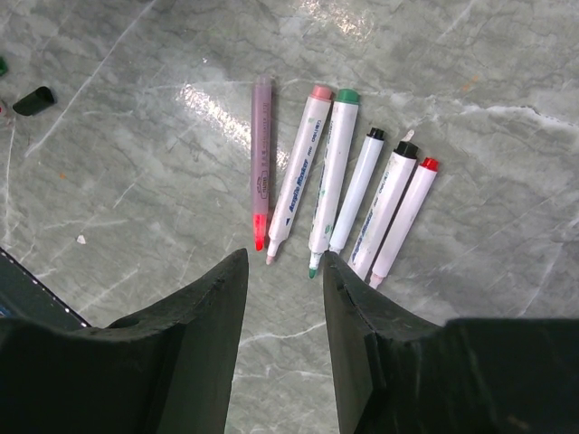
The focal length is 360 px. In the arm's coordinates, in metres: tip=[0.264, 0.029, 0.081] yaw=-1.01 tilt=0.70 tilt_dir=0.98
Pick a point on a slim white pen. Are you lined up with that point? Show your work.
Slim white pen: at (374, 139)
Spot straight below the gripper: (322, 222)
Error right in the image ~ 0.027 m
Error up in the image ~ 0.047 m
Image right, in the arm's axes = (cos(yaw), sin(yaw)) = (cos(-1.01), sin(-1.01)) = (0.532, -0.847)
Image up, in the arm's axes = (-sin(yaw), cos(yaw)) = (0.847, 0.532)
Move = error right * image right + error up * image up = 0.027 * (0.532, -0.847) + 0.047 * (0.847, 0.532) = (0.054, 0.002) m
Target = tip + move = (0.264, 0.029) + (0.054, 0.002) = (0.318, 0.031) m
Distance to move = sqrt(0.054**2 + 0.002**2) = 0.054 m
Lined up (within 0.02 m)? 0.054 >= 0.02, so no
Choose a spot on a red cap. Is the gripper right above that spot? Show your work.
Red cap: at (429, 163)
Spot straight below the gripper: (322, 222)
Error right in the image ~ 0.055 m
Error up in the image ~ 0.035 m
Image right, in the arm's axes = (cos(yaw), sin(yaw)) = (cos(-1.01), sin(-1.01)) = (0.532, -0.847)
Image up, in the arm's axes = (-sin(yaw), cos(yaw)) = (0.847, 0.532)
Move = error right * image right + error up * image up = 0.055 * (0.532, -0.847) + 0.035 * (0.847, 0.532) = (0.059, -0.028) m
Target = tip + move = (0.264, 0.029) + (0.059, -0.028) = (0.323, 0.001) m
Distance to move = sqrt(0.059**2 + (-0.028)**2) = 0.065 m
Lined up (within 0.02 m)? 0.065 >= 0.02, so no
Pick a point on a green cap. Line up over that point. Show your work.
Green cap: at (346, 95)
Spot straight below the gripper: (322, 222)
Error right in the image ~ 0.012 m
Error up in the image ~ 0.069 m
Image right, in the arm's axes = (cos(yaw), sin(yaw)) = (cos(-1.01), sin(-1.01)) = (0.532, -0.847)
Image up, in the arm's axes = (-sin(yaw), cos(yaw)) = (0.847, 0.532)
Move = error right * image right + error up * image up = 0.012 * (0.532, -0.847) + 0.069 * (0.847, 0.532) = (0.065, 0.027) m
Target = tip + move = (0.264, 0.029) + (0.065, 0.027) = (0.329, 0.056) m
Distance to move = sqrt(0.065**2 + 0.027**2) = 0.070 m
Lined up to begin with (within 0.02 m)? 0.070 >= 0.02, so no
